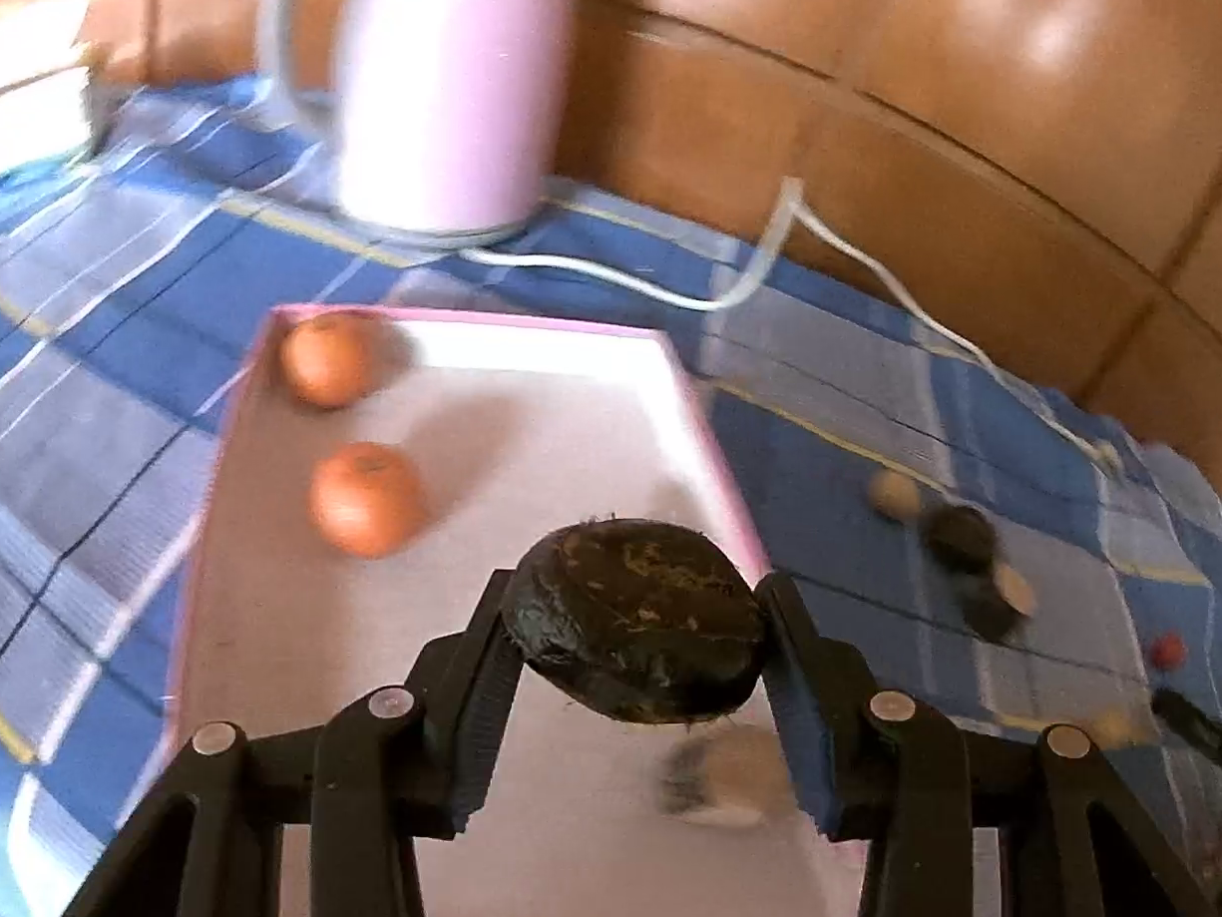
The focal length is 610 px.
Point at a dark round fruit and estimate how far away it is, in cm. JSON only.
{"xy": [634, 618], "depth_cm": 8.9}
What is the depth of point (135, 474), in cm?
18.8
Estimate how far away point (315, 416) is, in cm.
23.7
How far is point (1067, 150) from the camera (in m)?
0.400
